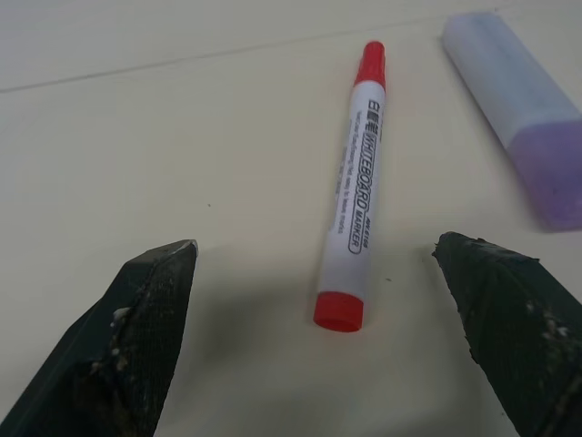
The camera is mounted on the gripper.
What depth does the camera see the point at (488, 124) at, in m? 0.152m or so.
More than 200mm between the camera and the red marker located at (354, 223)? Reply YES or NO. NO.
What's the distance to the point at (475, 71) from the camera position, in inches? Depth: 5.8in.
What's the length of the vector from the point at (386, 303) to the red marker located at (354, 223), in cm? 2.6cm
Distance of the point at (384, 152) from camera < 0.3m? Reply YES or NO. YES.
